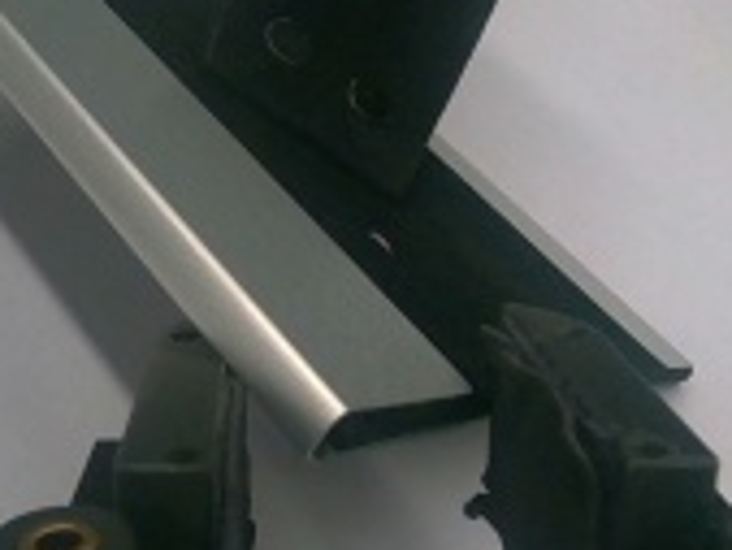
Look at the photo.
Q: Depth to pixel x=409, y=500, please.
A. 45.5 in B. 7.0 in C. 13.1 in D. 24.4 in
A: B. 7.0 in
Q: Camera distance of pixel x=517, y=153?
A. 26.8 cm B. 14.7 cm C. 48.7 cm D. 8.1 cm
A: A. 26.8 cm
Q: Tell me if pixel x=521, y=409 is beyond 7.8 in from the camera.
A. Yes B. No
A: B. No
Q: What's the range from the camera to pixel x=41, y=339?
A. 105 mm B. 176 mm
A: B. 176 mm
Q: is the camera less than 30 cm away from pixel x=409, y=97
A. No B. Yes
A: B. Yes
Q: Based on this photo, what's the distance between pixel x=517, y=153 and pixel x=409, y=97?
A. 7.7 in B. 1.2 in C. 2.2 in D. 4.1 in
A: D. 4.1 in
